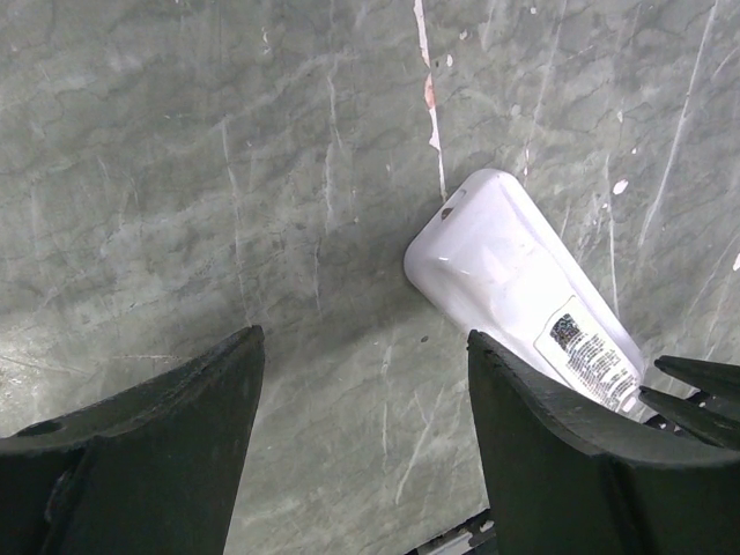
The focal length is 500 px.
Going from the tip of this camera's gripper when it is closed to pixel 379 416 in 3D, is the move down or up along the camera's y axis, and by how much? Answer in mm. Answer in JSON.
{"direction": "down", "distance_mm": 34}

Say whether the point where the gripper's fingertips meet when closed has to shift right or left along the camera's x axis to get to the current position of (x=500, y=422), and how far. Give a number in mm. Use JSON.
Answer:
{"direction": "right", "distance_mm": 30}

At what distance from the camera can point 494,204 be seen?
0.159m

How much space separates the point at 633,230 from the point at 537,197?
5.9 centimetres

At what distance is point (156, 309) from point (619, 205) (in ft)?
0.599

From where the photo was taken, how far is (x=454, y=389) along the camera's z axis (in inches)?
7.88

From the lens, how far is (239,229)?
14.9cm

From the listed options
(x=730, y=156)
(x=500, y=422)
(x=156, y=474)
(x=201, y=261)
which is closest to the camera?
(x=156, y=474)

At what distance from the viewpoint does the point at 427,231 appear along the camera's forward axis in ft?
0.553

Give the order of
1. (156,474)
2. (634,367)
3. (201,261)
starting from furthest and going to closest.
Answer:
1. (634,367)
2. (201,261)
3. (156,474)

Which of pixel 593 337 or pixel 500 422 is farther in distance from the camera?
pixel 593 337

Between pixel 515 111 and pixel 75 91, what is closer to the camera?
pixel 75 91

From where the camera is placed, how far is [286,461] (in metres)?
0.178

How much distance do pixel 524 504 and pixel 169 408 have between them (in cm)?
6.5

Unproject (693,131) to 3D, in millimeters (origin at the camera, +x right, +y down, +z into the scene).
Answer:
(142, -64, 213)

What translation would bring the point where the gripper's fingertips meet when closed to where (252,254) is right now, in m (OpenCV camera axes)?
(-0.034, -0.025, 0.003)

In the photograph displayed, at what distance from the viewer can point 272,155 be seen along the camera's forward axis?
146 millimetres

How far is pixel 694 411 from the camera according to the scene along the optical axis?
0.175 metres

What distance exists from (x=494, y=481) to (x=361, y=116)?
0.109 metres

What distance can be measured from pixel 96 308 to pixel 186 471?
0.068 meters

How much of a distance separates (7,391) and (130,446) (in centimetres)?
9.0

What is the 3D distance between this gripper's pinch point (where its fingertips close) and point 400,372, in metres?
0.043

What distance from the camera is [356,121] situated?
0.153 metres

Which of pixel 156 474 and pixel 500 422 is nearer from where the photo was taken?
pixel 156 474

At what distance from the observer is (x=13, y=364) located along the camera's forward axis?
0.443 ft

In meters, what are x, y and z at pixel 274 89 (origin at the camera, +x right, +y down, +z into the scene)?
(-0.027, -0.053, 0.141)

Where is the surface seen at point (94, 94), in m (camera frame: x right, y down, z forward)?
(-0.068, -0.045, 0.125)
